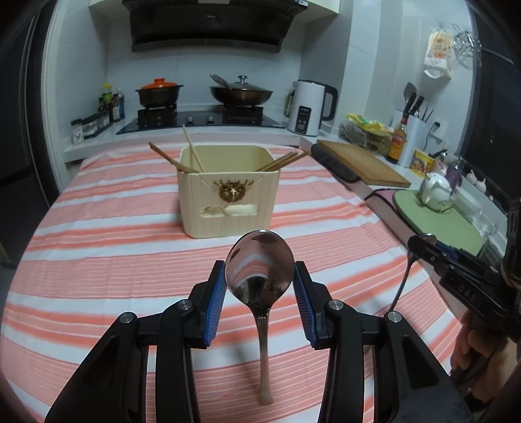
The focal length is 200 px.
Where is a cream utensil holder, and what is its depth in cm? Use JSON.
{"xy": [228, 200], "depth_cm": 30.2}
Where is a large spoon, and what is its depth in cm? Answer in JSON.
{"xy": [263, 284], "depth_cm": 10.6}
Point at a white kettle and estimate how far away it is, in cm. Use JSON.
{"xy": [306, 116], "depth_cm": 74.1}
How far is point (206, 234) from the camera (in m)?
0.33
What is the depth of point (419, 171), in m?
0.68
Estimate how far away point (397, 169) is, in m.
0.69
